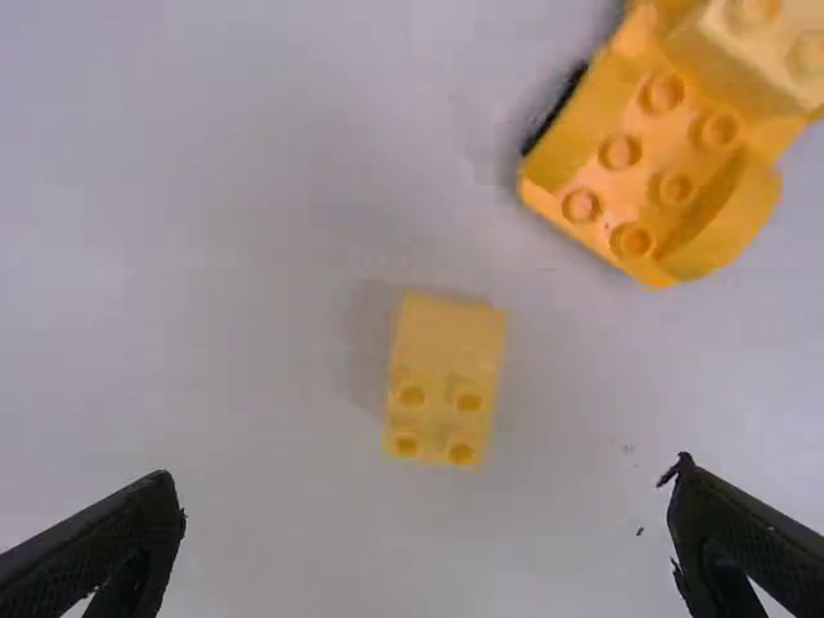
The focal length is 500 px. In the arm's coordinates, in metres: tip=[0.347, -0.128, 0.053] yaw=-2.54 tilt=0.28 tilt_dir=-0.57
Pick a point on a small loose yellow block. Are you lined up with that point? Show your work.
Small loose yellow block: pixel (444, 379)
Where the gripper would land: (446, 390)
Offset right in the image ≈ -0.001 m
Offset up in the image ≈ 0.003 m
Image right, in the arm's axes = (cos(yaw), sin(yaw)) = (cos(-2.54), sin(-2.54)) = (-0.824, -0.566)
Image up, in the arm's axes = (-sin(yaw), cos(yaw)) = (0.566, -0.824)
Move = offset right · image right + offset up · image up = -0.001 · (-0.824, -0.566) + 0.003 · (0.566, -0.824) = (0.003, -0.002) m
Target = tip + move = (0.347, -0.128) + (0.003, -0.002) = (0.350, -0.130) m
Length of the move = √(0.003² + (-0.002)²) = 0.004 m
Lined up (within 0.02 m)? 0.004 < 0.02, so yes
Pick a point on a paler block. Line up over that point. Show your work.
Paler block: pixel (760, 44)
Where the gripper would land: (446, 390)
Offset right in the image ≈ 0.070 m
Offset up in the image ≈ 0.088 m
Image right, in the arm's axes = (cos(yaw), sin(yaw)) = (cos(-2.54), sin(-2.54)) = (-0.824, -0.566)
Image up, in the arm's axes = (-sin(yaw), cos(yaw)) = (0.566, -0.824)
Move = offset right · image right + offset up · image up = 0.070 · (-0.824, -0.566) + 0.088 · (0.566, -0.824) = (-0.008, -0.112) m
Target = tip + move = (0.347, -0.128) + (-0.008, -0.112) = (0.339, -0.240) m
Length of the move = √((-0.008)² + (-0.112)²) = 0.112 m
Lined up before the move (within 0.02 m)? 0.112 ≥ 0.02, so no
